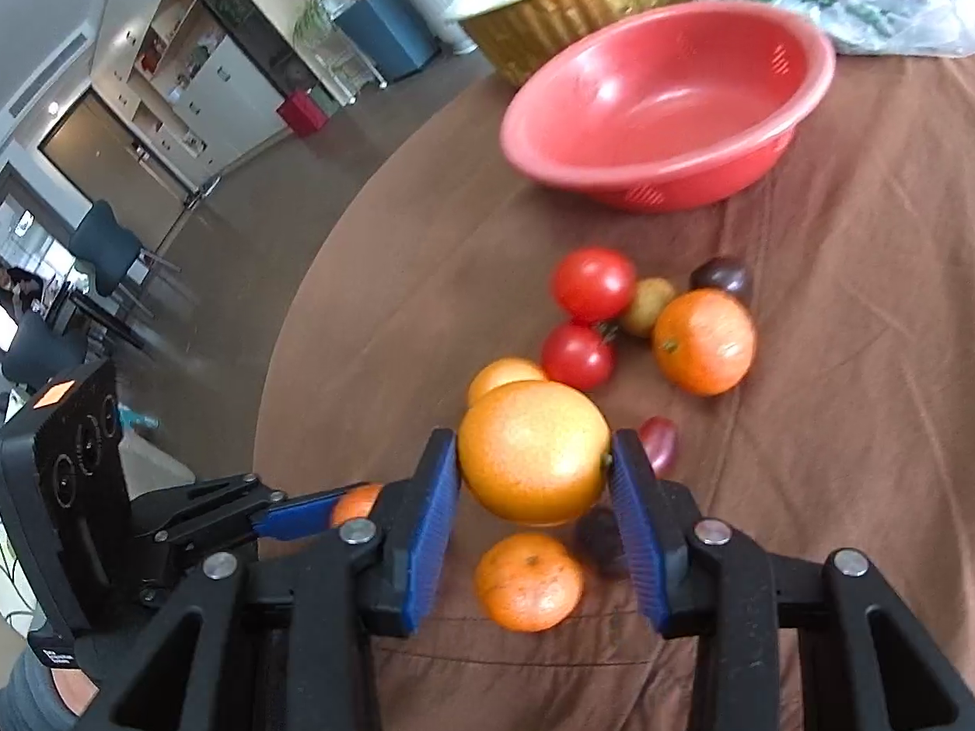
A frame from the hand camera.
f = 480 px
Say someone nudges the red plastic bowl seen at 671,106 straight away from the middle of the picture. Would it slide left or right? right
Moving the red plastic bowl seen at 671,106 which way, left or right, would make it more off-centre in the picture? right
